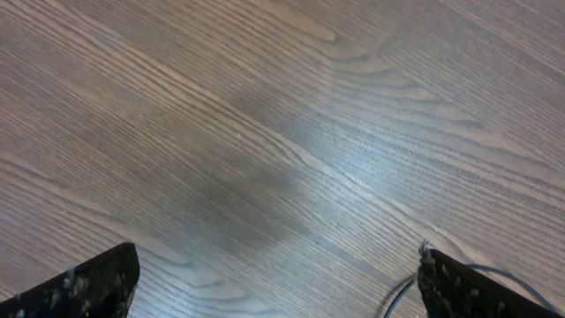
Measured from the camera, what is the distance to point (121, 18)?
302 mm

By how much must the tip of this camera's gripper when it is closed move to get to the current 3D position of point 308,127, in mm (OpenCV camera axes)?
(28, -67, 208)

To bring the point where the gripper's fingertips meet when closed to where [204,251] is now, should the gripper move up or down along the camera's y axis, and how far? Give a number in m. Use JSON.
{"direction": "down", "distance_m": 0.063}

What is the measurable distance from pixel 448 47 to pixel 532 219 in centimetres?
20.7

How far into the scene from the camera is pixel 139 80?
302 millimetres

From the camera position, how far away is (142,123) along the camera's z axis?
0.301 m

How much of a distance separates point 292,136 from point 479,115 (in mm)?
203

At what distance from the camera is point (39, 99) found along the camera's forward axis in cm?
30.0

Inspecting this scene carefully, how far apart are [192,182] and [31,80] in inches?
7.96

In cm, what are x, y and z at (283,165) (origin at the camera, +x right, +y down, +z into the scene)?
(0.1, 0.7, 30.3)

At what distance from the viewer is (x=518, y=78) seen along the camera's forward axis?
308mm

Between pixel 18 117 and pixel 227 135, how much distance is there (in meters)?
0.222

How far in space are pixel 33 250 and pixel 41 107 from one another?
0.496ft

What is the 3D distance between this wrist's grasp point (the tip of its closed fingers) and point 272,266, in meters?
0.221

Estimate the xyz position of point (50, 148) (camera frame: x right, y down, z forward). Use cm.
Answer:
(-24.6, -1.1, 30.0)

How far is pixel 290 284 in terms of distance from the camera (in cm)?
30.2

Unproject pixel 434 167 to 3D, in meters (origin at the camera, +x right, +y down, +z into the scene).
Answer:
(0.162, 0.009, 0.305)

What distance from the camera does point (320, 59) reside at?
304mm

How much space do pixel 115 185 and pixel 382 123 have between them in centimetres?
29.1

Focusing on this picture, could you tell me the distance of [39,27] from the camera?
0.987ft

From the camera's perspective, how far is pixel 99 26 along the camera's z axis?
11.87 inches

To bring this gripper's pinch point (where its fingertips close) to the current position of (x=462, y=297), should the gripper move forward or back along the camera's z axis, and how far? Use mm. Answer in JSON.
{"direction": "back", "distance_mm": 22}
